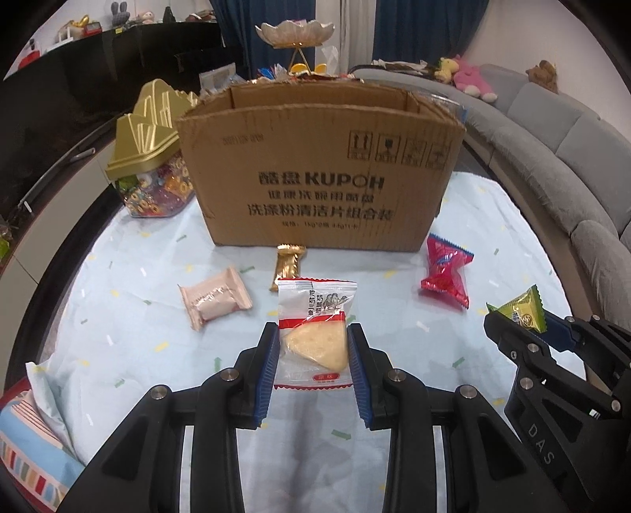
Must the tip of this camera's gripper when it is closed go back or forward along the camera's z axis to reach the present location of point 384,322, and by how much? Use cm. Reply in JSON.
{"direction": "forward", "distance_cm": 7.7}

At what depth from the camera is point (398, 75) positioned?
1.339 metres

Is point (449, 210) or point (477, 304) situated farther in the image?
point (449, 210)

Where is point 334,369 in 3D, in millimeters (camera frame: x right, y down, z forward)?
(11, 49, 111)

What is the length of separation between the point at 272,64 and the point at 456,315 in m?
2.700

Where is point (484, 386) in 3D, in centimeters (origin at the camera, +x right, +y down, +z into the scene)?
(15.6, 10.8, 16.1)

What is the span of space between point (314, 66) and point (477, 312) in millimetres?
2599

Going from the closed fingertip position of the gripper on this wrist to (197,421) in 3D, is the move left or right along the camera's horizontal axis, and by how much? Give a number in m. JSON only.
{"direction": "left", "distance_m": 0.033}

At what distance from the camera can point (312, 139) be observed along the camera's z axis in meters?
0.161

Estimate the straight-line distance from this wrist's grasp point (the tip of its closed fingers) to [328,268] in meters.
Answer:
0.121

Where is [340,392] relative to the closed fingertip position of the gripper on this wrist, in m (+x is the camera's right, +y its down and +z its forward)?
(0.022, 0.062, 0.040)

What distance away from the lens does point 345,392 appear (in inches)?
6.70

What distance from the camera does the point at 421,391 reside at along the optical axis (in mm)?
67

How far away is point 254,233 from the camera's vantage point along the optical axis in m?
0.244

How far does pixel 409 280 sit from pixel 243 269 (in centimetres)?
17.1

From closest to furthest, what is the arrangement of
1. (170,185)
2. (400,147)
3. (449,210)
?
1. (400,147)
2. (170,185)
3. (449,210)

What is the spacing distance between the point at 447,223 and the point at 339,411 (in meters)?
0.270

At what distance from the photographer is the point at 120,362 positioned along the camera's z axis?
0.173 metres

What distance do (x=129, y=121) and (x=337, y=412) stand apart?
1.296 feet

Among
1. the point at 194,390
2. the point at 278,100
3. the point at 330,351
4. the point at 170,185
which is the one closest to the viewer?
the point at 194,390

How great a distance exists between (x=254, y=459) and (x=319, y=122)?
25.0 cm

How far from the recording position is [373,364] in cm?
8.6

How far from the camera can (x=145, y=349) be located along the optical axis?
0.607ft

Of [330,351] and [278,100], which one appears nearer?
[330,351]

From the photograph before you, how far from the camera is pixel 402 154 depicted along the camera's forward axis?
0.538 feet

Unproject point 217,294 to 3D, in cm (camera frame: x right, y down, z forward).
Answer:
(-8.3, 2.2, 19.8)

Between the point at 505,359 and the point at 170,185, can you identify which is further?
the point at 170,185
